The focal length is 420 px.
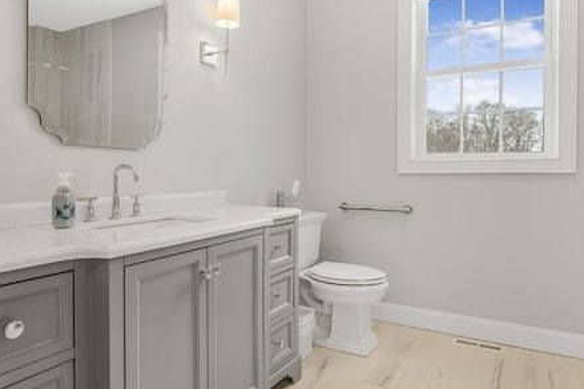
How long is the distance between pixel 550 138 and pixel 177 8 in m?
2.28

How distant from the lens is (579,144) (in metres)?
2.40

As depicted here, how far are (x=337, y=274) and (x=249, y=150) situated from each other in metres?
0.93

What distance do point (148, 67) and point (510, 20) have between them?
2.27m

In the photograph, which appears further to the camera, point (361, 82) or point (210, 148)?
point (361, 82)

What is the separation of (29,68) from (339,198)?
2200 mm

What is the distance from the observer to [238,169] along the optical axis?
8.35 ft

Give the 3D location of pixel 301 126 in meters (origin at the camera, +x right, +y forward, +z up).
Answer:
(0.07, 3.21, 0.53)

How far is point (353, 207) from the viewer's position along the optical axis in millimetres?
3078

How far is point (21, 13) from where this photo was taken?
1.44 metres

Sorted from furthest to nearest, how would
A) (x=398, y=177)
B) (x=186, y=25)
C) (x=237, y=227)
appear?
(x=398, y=177), (x=186, y=25), (x=237, y=227)

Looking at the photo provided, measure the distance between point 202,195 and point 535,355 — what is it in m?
2.14

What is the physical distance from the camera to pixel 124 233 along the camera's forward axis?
141cm

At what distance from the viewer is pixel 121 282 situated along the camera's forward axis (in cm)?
115

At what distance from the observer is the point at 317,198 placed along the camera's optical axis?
10.7ft

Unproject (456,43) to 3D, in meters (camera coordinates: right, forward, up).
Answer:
(1.13, 2.84, 1.04)

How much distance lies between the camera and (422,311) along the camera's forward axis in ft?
9.56

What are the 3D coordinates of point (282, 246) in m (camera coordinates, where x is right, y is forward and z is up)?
(-0.04, 2.02, -0.24)

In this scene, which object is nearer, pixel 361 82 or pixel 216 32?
pixel 216 32

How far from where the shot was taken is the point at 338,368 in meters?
2.34

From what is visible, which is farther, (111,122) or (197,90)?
(197,90)

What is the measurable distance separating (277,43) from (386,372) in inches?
86.1

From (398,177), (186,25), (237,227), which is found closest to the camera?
(237,227)
